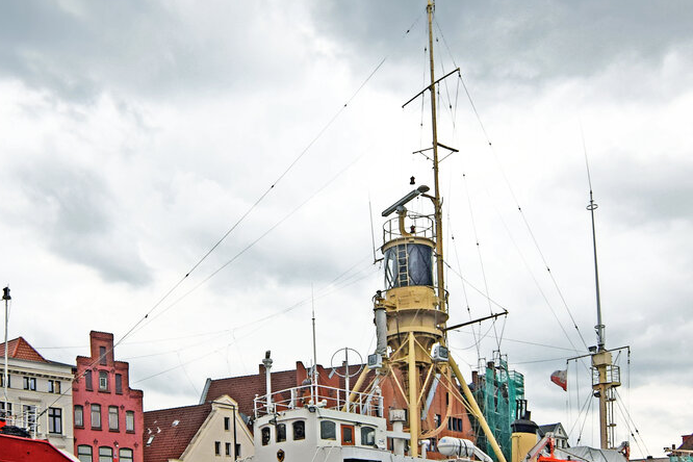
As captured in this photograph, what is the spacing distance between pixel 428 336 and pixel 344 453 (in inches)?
282

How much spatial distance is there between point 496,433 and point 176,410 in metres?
19.1

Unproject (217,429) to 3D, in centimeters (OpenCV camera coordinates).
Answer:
(-606, 935, 4850)

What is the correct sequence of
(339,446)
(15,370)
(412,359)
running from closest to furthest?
1. (339,446)
2. (412,359)
3. (15,370)

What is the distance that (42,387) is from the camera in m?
43.6

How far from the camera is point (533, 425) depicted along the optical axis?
1478 inches

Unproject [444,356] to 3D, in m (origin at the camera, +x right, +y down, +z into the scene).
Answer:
(3.02, 3.88, 32.17)

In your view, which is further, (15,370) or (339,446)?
(15,370)

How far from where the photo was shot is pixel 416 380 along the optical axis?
104 feet

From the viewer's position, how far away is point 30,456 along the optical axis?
21803mm

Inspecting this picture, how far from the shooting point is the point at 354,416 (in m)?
27.9

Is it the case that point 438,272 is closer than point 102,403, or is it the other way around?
point 438,272

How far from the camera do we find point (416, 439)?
29.9 m

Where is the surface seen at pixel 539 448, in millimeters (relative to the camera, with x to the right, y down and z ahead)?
(6171, 7000, 33531)

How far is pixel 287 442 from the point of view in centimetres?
2773

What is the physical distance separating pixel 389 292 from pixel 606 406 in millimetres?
11550

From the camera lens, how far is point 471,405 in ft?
104

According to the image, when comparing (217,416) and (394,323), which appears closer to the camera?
(394,323)

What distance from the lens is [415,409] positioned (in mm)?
30670

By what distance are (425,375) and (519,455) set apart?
17.4ft

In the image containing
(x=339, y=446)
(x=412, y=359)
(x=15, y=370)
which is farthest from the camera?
(x=15, y=370)

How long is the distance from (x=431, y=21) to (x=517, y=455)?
15.4m

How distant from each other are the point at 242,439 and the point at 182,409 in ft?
12.2
